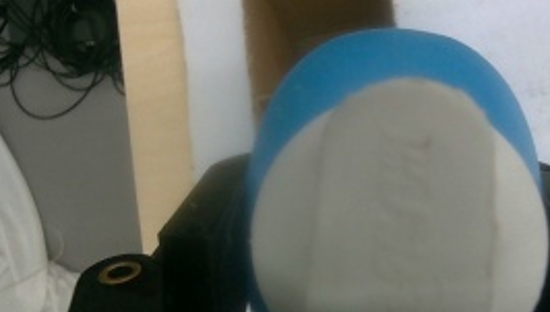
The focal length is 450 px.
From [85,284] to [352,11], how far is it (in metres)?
0.373

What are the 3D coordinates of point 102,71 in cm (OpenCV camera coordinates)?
(-47.2, -23.4, 132.5)

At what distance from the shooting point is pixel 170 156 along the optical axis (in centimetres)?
52.3

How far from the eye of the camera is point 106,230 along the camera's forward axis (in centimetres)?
128.3

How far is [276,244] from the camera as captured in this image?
0.070 m

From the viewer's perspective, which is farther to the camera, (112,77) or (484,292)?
(112,77)

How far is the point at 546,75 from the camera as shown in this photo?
15.52 inches

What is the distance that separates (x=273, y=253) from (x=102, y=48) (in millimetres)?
1355

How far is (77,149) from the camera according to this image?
1.335m

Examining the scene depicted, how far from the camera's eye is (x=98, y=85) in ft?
4.367

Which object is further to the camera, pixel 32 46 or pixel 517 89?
pixel 32 46

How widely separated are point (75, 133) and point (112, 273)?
1.374m

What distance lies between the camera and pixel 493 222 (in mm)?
63

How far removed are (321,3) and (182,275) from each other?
35.0cm

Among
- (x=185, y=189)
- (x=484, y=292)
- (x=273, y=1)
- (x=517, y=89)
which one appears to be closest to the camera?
(x=484, y=292)

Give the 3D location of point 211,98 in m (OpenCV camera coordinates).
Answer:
(-0.066, -0.062, 0.501)

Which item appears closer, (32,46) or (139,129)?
(139,129)

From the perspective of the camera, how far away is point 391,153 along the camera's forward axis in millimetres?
66

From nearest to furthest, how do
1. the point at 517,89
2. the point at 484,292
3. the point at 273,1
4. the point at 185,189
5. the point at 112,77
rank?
the point at 484,292 → the point at 273,1 → the point at 517,89 → the point at 185,189 → the point at 112,77

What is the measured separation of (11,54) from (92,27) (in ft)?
0.950

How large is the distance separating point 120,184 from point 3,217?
0.338m

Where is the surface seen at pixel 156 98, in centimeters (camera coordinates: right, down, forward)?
(-13.2, -6.5, 53.4)

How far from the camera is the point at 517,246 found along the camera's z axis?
6.3 centimetres
